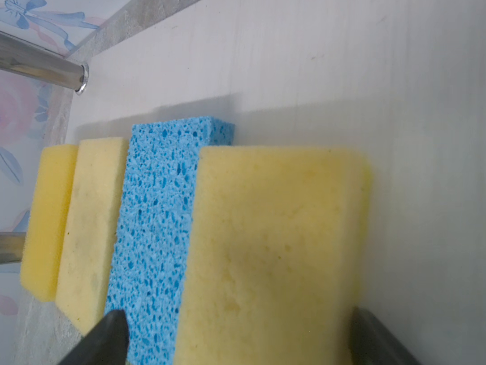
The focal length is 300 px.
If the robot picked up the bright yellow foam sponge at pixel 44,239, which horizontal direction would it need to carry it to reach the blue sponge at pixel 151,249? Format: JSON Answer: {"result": "right"}
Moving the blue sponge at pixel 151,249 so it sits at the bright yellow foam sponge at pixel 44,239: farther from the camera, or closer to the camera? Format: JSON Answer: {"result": "farther"}
